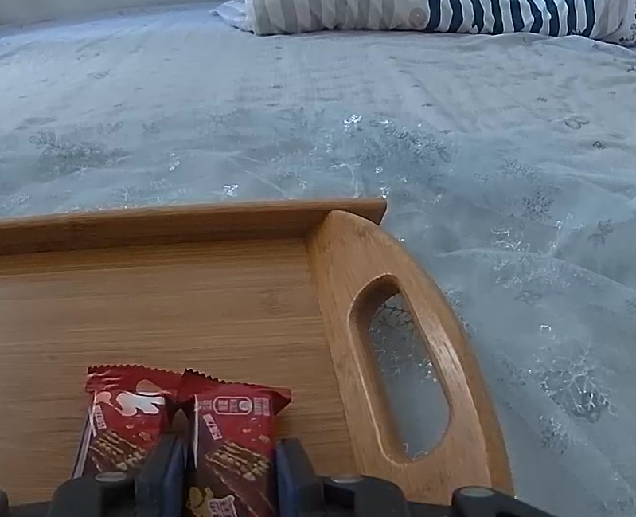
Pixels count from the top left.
farther of the surface at [585, 164] and the surface at [619, 299]: the surface at [585, 164]
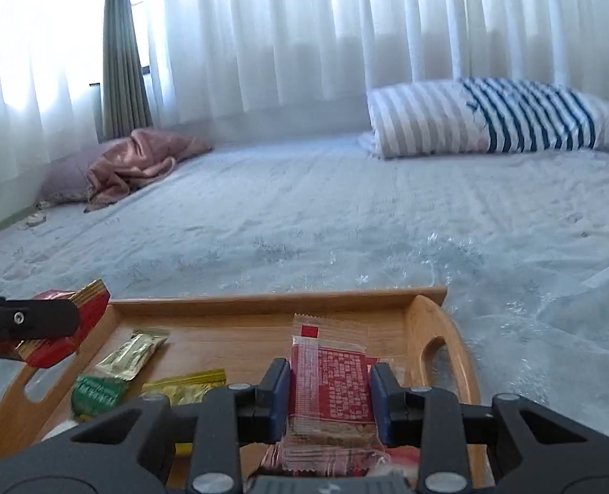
farther of the surface at [588, 385] and the surface at [99, 426]: the surface at [588, 385]
